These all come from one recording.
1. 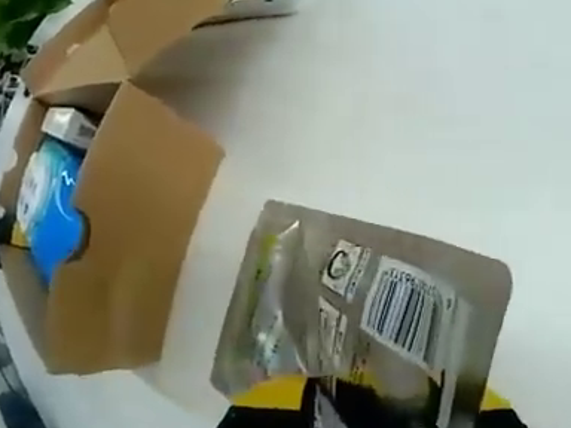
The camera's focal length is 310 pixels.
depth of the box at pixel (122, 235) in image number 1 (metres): 0.145
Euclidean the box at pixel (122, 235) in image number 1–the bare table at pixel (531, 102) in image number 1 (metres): 0.236
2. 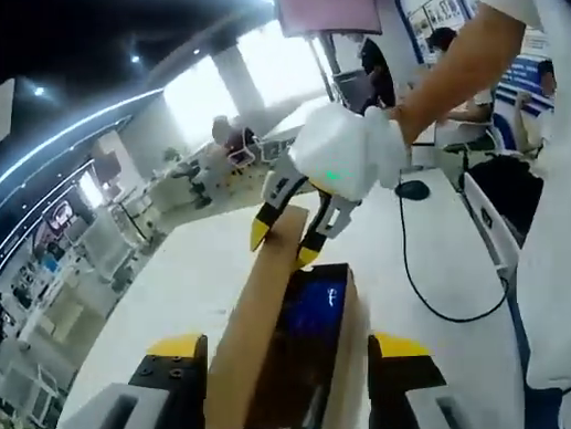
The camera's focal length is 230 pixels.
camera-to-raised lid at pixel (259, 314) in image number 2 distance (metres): 0.194
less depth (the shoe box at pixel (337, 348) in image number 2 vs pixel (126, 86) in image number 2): shoe box at pixel (337, 348) in image number 2
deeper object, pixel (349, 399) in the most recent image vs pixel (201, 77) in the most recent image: pixel (201, 77) in the most recent image
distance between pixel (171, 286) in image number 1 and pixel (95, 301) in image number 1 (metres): 0.059
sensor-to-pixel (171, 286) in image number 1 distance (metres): 0.188
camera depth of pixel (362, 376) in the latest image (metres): 0.275
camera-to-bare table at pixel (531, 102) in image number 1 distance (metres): 0.134
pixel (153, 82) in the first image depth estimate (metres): 0.288
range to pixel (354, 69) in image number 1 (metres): 0.188
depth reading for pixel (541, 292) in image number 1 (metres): 0.111
